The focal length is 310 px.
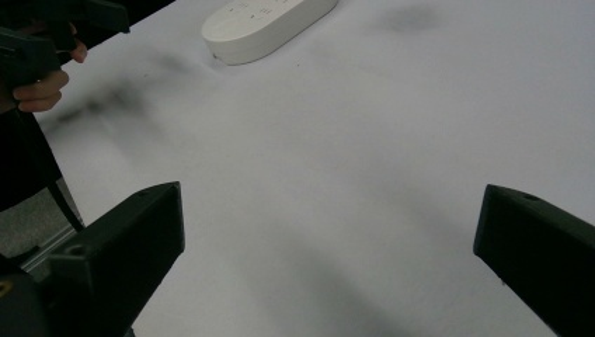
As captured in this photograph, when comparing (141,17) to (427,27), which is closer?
(427,27)

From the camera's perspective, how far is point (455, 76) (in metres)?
0.24

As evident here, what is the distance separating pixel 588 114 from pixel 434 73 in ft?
0.33

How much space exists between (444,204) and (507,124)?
75 millimetres

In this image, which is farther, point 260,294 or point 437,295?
point 260,294

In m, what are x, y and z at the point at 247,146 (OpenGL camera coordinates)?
(-0.040, 0.019, -0.252)

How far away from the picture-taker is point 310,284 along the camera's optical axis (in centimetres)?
17.0

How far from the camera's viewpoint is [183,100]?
321 mm

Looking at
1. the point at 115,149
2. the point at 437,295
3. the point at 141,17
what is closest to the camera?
the point at 437,295

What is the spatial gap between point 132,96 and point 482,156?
1.180 feet

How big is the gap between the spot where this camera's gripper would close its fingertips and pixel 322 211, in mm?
87

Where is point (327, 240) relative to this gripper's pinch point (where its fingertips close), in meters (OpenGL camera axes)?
(0.010, -0.035, -0.071)

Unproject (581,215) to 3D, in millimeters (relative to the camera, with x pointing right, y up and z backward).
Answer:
(145, -23, -154)

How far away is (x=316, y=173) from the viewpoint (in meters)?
0.22

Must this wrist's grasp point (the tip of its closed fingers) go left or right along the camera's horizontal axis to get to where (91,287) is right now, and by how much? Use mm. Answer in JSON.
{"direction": "left", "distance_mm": 48}

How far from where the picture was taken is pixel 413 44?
10.84 inches

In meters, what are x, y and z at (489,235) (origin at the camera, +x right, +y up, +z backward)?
(0.054, -0.019, -0.085)

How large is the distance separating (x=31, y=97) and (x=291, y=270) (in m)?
0.32

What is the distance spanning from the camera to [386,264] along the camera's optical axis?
0.543 ft

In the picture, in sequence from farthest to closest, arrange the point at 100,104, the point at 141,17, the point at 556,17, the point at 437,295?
the point at 141,17, the point at 100,104, the point at 556,17, the point at 437,295

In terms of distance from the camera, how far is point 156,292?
0.19 m

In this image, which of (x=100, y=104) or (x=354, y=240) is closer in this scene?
(x=354, y=240)

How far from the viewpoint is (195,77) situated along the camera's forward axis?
343mm

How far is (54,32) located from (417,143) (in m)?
0.34

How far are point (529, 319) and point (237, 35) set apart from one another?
0.32m

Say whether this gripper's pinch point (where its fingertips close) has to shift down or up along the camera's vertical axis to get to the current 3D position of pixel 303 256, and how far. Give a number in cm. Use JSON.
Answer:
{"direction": "down", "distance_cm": 4.3}

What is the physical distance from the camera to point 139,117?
32.5 cm
